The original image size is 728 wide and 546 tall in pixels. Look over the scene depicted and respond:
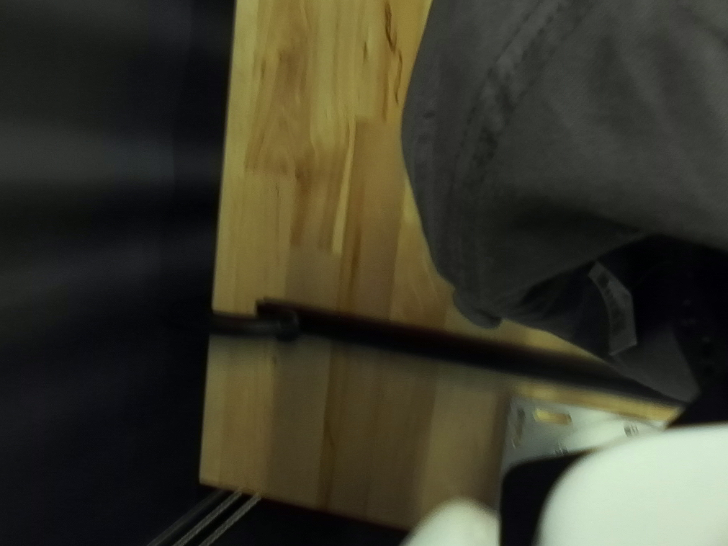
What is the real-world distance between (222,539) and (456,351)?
56.1cm

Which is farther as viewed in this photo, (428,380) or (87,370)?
(87,370)

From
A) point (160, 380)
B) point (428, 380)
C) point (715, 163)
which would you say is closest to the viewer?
point (715, 163)

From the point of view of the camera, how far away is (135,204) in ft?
2.298

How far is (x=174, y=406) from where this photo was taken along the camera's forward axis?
859 millimetres

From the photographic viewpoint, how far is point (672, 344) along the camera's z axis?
14.7 centimetres

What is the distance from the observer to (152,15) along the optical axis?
65.0 centimetres

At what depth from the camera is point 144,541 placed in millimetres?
883

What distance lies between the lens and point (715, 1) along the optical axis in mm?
101

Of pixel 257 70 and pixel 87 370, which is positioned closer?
pixel 257 70

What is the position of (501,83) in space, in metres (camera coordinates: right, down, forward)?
(0.021, -0.029, 0.113)

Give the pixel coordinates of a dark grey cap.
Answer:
(622,102)

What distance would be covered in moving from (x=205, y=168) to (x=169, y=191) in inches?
2.20

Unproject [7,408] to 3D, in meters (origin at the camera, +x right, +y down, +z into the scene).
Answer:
(-0.275, 0.106, 0.624)

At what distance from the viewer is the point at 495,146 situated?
117 millimetres

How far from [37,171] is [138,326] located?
8.24 inches

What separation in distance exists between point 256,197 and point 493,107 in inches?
21.17

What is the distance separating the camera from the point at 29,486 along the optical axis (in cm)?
67.6
